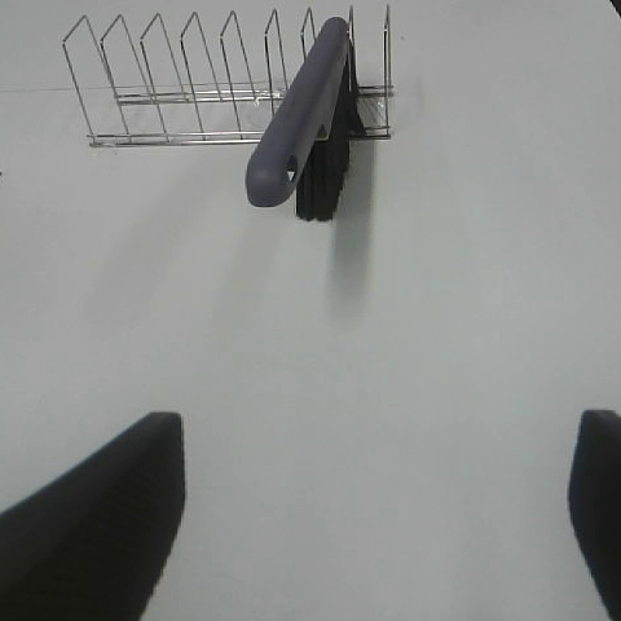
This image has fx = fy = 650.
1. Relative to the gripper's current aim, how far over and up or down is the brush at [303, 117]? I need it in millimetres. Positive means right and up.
[-44, +23]
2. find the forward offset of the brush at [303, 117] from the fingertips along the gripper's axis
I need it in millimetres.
364
